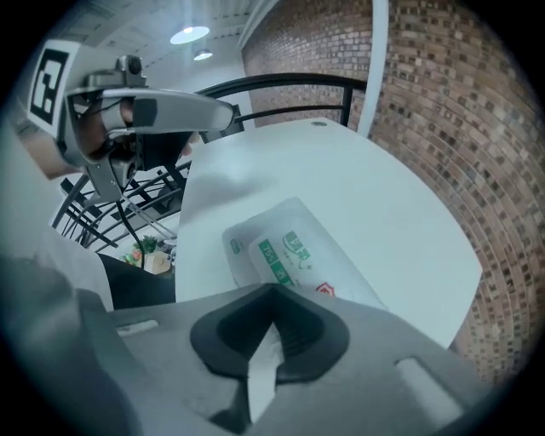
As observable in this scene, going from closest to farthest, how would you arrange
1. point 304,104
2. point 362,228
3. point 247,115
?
point 362,228, point 247,115, point 304,104

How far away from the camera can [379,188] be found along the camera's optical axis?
9.02 inches

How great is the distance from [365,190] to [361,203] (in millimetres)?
43

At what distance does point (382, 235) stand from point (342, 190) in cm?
11.1

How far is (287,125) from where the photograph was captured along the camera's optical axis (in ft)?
1.504

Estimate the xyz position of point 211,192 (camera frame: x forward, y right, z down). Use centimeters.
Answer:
(27.0, -14.1, -6.0)

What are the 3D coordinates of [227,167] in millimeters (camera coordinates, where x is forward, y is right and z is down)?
(323, -126, -141)

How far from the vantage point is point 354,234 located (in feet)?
0.578

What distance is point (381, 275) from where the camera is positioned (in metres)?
0.137

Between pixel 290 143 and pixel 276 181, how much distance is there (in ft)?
0.626

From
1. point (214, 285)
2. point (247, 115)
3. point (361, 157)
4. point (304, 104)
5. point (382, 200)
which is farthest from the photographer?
point (304, 104)

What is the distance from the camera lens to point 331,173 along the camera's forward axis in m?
0.264

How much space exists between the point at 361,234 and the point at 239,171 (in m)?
0.290

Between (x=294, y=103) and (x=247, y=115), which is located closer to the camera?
(x=247, y=115)

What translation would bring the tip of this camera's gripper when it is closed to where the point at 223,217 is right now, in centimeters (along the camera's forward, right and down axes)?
(11.7, -8.5, -5.7)

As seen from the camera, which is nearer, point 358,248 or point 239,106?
point 358,248

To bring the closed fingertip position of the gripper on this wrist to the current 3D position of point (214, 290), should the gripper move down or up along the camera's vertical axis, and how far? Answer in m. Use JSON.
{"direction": "down", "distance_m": 0.042}

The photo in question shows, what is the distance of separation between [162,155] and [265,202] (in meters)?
0.169

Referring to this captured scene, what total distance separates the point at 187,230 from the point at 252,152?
27.4 cm

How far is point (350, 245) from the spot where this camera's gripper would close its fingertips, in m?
0.131

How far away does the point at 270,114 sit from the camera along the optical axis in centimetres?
69.6

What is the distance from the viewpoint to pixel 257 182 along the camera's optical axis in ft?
0.881

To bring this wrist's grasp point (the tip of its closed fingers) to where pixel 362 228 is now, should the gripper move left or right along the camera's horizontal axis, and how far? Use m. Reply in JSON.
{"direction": "right", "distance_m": 0.145}

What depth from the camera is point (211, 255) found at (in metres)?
0.184

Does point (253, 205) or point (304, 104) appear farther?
point (304, 104)

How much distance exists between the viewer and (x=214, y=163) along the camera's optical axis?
348 millimetres

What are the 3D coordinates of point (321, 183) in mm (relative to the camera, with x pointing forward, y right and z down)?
(248, 95, -73)
